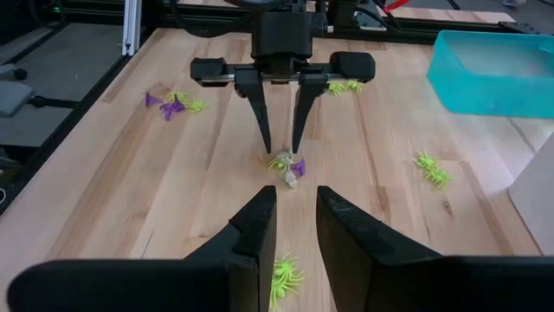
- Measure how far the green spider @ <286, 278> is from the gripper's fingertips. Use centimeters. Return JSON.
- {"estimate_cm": 15.3}
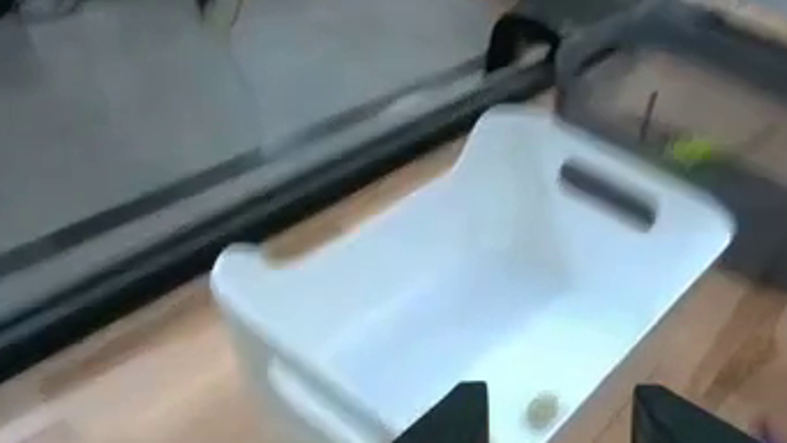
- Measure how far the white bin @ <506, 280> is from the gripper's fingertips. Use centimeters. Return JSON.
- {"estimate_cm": 29.3}
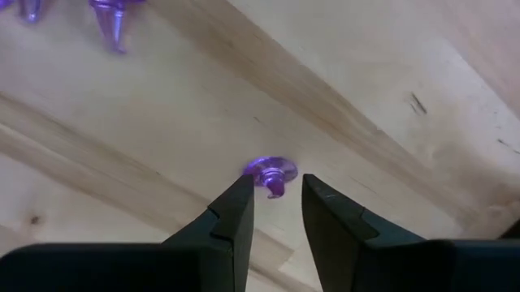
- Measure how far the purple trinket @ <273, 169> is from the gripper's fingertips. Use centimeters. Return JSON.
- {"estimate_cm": 1.2}
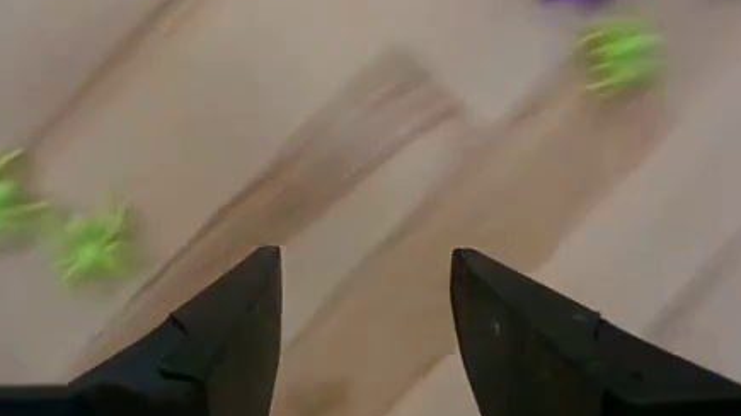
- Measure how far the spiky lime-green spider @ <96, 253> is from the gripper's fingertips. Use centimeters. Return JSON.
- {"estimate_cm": 9.8}
